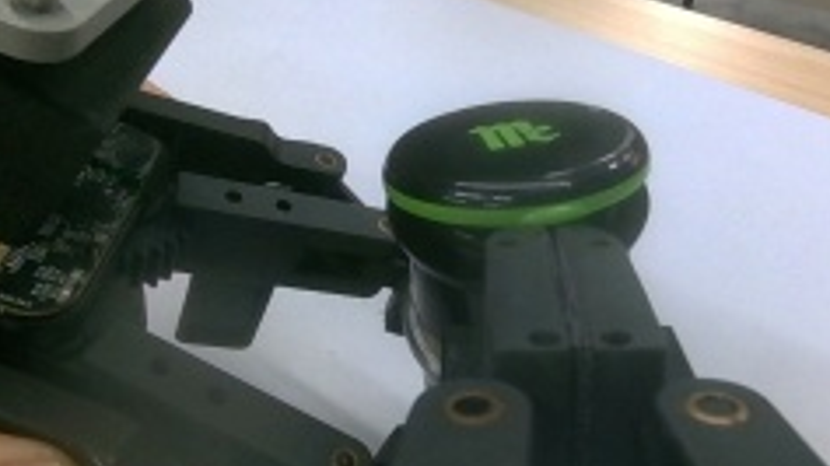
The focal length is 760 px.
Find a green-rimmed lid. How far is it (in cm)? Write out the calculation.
Pixel: (513, 162)
Opposite edges: (386, 164), (646, 164)
Apparent size = 646 - 386 = 260 px
Physical size: about 4.3 cm
Depth = focal length * physical size / apparent size = 760 * 4.3 / 260 = 12.6 cm
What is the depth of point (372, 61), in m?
0.366
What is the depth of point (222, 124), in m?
0.156
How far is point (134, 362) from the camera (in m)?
0.098
